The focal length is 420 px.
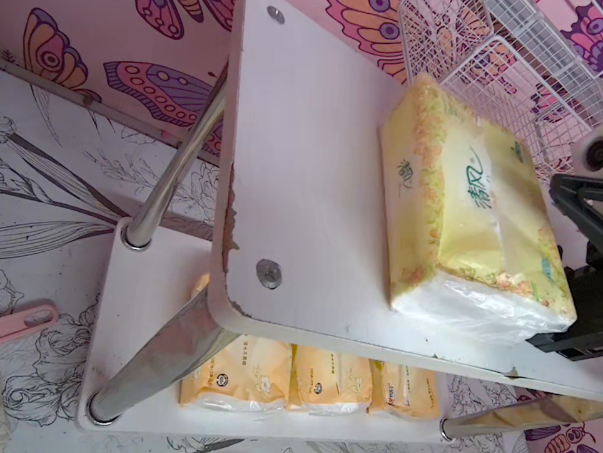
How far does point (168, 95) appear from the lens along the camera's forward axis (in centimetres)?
58.5

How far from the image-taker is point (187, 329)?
0.700 feet

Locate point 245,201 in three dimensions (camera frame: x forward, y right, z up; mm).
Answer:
(181, -23, 9)

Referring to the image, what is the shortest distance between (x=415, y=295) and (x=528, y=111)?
514 mm

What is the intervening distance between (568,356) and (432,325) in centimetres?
11.8

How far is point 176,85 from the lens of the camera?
57.2cm

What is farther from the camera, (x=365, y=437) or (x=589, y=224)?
(x=365, y=437)

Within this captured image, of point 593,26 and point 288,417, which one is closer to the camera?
point 288,417

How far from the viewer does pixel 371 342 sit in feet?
0.611

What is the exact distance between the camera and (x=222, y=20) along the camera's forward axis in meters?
0.501

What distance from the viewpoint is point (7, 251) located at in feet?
1.452

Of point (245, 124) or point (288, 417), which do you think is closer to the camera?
point (245, 124)

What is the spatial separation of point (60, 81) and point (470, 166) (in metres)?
0.545

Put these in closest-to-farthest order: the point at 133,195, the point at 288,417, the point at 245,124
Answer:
the point at 245,124
the point at 288,417
the point at 133,195

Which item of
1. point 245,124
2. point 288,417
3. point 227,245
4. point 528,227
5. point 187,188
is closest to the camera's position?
point 227,245

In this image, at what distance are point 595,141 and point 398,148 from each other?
12.2cm

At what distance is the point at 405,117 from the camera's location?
0.769 ft

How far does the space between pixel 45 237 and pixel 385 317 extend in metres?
0.409

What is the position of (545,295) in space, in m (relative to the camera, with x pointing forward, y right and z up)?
(0.207, 0.127, -0.034)

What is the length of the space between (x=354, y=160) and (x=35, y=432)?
370mm

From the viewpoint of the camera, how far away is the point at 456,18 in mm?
469

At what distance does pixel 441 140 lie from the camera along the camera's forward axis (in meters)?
0.213

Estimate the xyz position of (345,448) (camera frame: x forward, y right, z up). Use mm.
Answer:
(546, 60, -280)
